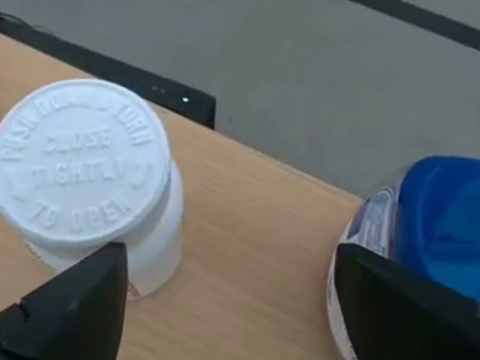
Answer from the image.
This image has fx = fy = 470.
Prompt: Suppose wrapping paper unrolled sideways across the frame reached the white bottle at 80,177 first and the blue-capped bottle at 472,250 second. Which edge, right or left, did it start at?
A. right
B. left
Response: B. left

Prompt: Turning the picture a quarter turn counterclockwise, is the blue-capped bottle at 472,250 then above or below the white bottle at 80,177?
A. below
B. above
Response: B. above

